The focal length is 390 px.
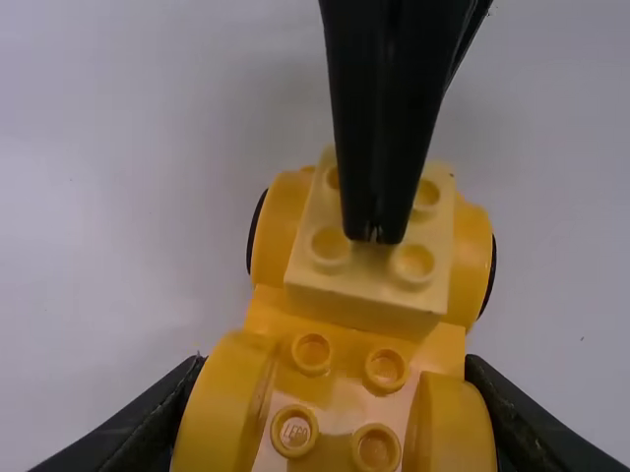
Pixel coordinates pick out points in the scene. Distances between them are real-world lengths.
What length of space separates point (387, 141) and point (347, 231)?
18mm

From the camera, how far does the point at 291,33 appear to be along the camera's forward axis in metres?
0.18

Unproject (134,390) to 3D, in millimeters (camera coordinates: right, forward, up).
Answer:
(-49, 98, -39)

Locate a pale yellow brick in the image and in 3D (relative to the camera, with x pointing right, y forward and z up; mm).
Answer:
(371, 274), at (9, 71, -6)

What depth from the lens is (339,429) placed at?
72 mm

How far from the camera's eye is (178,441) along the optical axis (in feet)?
0.19

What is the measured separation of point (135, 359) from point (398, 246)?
77 mm

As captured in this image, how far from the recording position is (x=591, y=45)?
188mm

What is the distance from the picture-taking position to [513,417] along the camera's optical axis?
0.06 metres

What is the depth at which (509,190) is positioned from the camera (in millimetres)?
138

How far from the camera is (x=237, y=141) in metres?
0.14

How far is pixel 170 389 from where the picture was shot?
0.225 feet

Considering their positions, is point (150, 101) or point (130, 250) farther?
point (150, 101)

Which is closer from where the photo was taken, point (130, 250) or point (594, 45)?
point (130, 250)

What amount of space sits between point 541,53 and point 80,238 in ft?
0.70

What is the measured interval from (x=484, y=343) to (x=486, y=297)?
26 mm

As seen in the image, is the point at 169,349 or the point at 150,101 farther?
the point at 150,101

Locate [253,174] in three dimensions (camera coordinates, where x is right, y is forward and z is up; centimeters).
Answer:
(-2.5, 13.7, 2.3)
